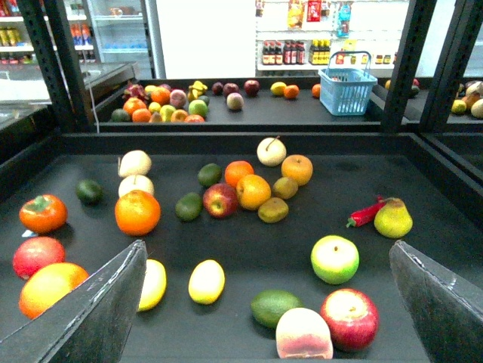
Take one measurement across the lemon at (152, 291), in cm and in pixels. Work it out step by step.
Physical size ≈ 7.8 cm
Opposite edges: (150, 308), (158, 261)
Apparent size = √((158 − 150)² + (308 − 261)²) = 48 px
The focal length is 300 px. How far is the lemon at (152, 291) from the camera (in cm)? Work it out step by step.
Depth = focal length × physical size ÷ apparent size = 300 × 7.8 ÷ 48 = 48.8 cm
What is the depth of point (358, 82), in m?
1.39
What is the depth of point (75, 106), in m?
0.97
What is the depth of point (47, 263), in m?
0.53
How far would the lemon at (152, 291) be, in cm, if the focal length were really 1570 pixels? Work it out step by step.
Depth = focal length × physical size ÷ apparent size = 1570 × 7.8 ÷ 48 = 255.1 cm
